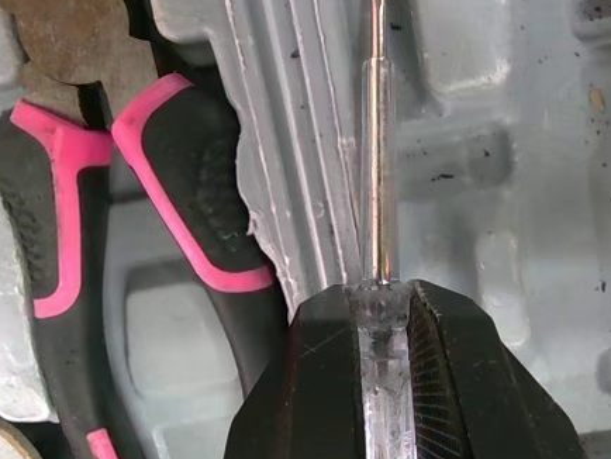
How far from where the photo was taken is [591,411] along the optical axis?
120 millimetres

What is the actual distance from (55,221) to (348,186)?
0.192 feet

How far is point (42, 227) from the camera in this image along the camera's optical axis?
113mm

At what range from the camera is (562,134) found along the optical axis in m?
0.107

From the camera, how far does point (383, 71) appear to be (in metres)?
0.101

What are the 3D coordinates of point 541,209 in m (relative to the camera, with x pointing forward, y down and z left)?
(0.111, -0.004, -0.048)

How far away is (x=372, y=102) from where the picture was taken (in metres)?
0.101

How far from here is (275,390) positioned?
0.232 feet

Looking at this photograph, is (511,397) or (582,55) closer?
(511,397)

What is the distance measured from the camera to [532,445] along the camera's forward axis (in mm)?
58

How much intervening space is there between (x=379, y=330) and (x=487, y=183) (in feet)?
0.125

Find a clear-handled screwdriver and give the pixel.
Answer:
[375,134]

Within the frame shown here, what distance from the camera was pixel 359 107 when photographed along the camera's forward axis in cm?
10.1

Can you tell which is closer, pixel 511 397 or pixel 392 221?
pixel 511 397

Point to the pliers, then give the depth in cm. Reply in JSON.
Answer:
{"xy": [86, 231], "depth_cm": 11.4}

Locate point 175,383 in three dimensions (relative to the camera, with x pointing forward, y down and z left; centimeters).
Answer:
(12.7, 3.5, 3.0)

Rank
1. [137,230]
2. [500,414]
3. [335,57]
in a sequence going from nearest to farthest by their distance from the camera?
1. [500,414]
2. [335,57]
3. [137,230]

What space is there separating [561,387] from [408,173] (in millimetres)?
59

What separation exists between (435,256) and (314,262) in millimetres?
26
